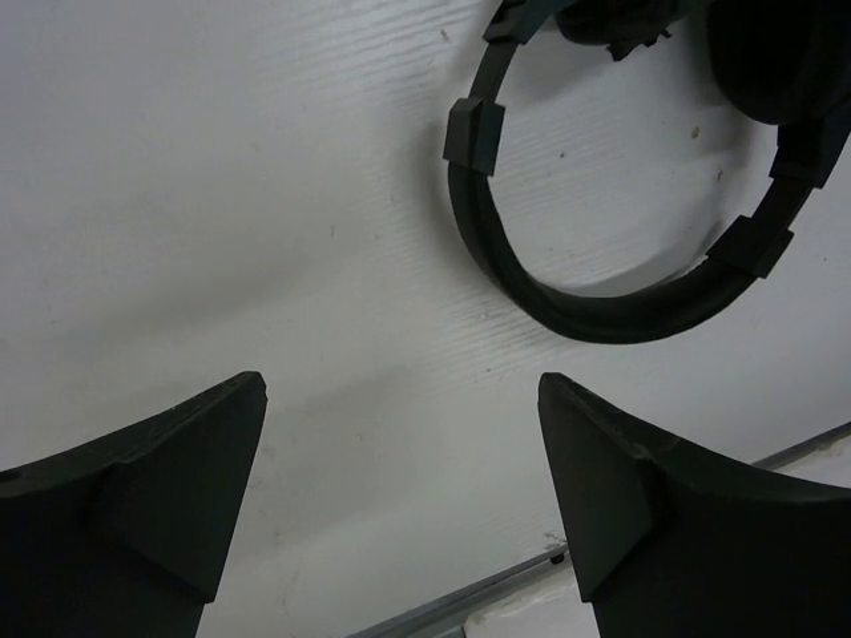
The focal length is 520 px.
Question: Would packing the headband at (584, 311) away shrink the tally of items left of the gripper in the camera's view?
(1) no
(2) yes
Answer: (1)

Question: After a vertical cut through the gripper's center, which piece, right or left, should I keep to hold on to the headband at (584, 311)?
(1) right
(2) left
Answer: (1)

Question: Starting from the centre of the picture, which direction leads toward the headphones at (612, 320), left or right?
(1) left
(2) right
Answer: (2)

